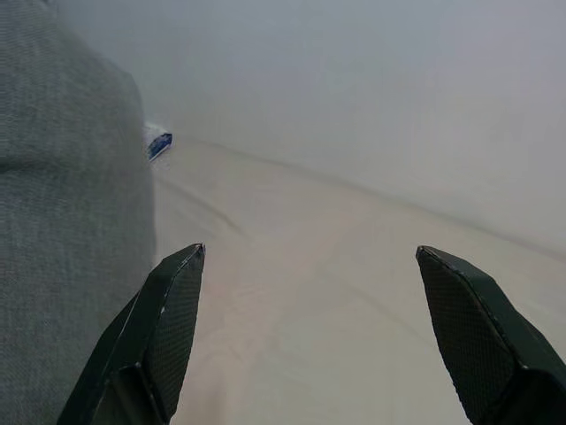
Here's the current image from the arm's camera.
distant one of pixel (475, 229), pixel (455, 304): Pixel (475, 229).
distant one of pixel (111, 398), pixel (378, 203): Pixel (378, 203).
distant one of pixel (79, 258), pixel (507, 390): Pixel (79, 258).
